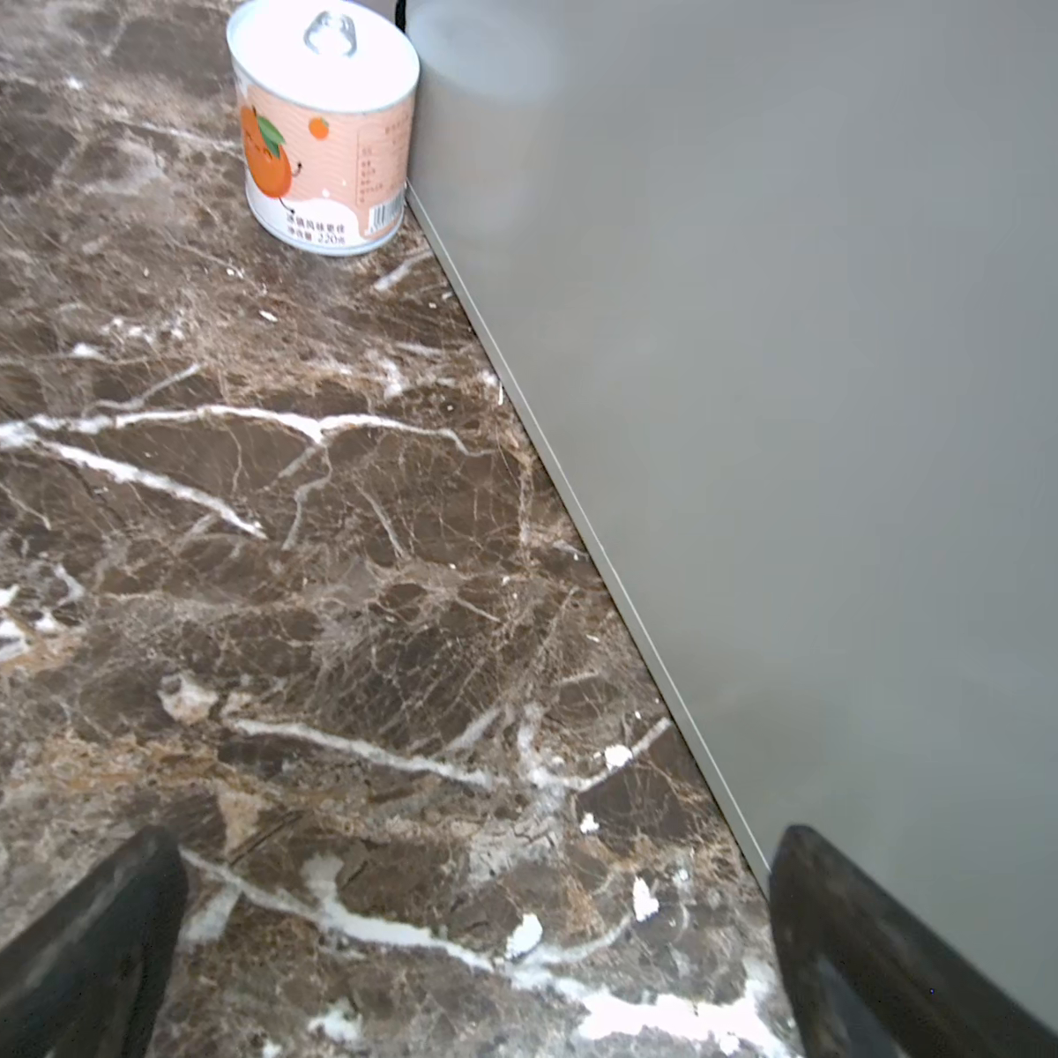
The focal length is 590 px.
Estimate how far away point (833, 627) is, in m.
0.14
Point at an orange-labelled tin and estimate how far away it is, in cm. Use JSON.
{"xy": [324, 63], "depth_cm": 23.8}
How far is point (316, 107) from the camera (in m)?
0.23
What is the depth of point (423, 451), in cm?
23.8
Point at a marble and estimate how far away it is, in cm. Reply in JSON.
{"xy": [107, 538], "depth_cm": 19.7}
